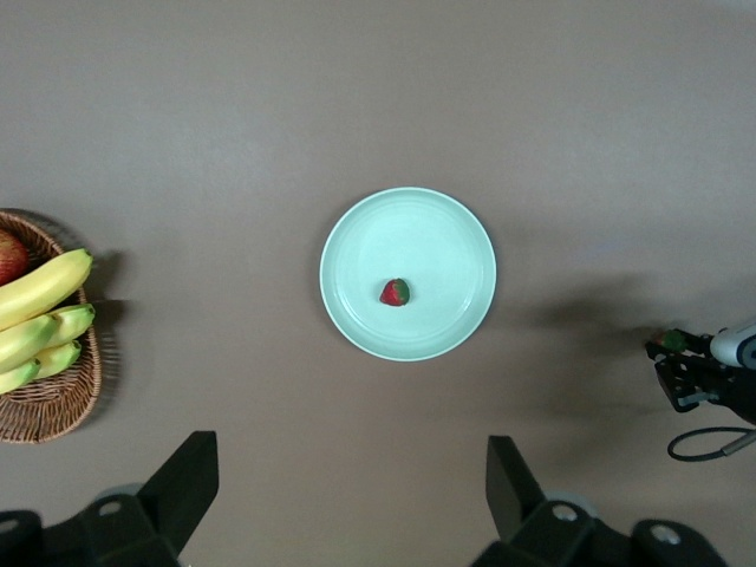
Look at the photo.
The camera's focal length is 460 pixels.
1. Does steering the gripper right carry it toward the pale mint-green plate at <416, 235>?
yes
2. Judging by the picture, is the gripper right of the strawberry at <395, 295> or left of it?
left
